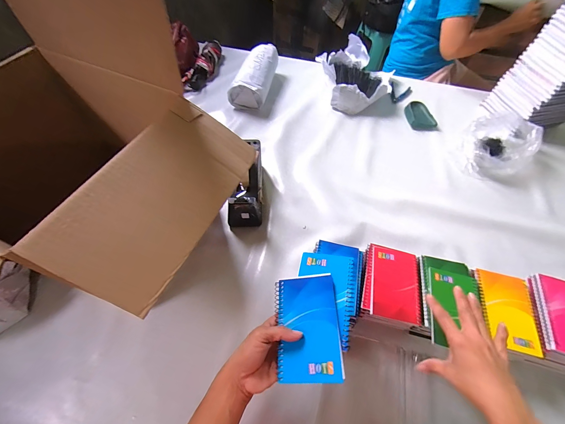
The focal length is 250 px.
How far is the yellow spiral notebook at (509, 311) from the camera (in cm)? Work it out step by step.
Opposite edges: (476, 268), (543, 357)
Real span parallel to the image plane ≈ 19.1 cm
Span in pixels = sqrt((543 - 476)^2 + (357 - 268)^2) = 111 px
Distance from the camera = focal length * real span / span in pixels = 250 * 19.1 / 111 = 43.0 cm
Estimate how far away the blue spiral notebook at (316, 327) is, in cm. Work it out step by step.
Opposite edges: (309, 275), (311, 383)
Real span parallel to the image plane ≈ 14.7 cm
Span in pixels = sqrt((311 - 309)^2 + (383 - 275)^2) = 108 px
Distance from the camera = focal length * real span / span in pixels = 250 * 14.7 / 108 = 34.0 cm
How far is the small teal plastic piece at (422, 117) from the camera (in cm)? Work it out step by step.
Opposite edges: (411, 101), (430, 131)
Real span parallel to the image plane ≈ 11.3 cm
Span in pixels = sqrt((430 - 411)^2 + (131 - 101)^2) = 36 px
Distance from the camera = focal length * real span / span in pixels = 250 * 11.3 / 36 = 78.5 cm
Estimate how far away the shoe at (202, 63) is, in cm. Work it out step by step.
Opposite edges: (217, 41), (186, 91)
Real span parallel to the image plane ≈ 21.4 cm
Span in pixels = sqrt((217 - 186)^2 + (91 - 41)^2) = 59 px
Distance from the camera = focal length * real span / span in pixels = 250 * 21.4 / 59 = 90.7 cm
